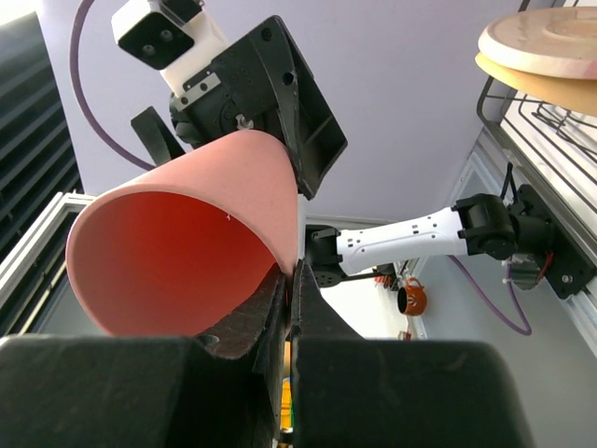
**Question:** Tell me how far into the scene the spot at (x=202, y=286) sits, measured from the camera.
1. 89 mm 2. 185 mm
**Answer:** 2.

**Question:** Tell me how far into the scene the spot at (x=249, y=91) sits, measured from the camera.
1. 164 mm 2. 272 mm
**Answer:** 2.

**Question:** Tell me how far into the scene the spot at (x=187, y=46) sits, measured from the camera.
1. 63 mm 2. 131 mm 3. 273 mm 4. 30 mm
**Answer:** 3.

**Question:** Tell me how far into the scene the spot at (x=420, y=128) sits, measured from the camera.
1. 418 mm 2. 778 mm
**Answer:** 2.

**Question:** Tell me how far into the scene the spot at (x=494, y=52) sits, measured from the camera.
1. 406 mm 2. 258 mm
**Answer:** 1.

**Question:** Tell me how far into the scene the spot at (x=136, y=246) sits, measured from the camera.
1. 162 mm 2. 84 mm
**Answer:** 1.

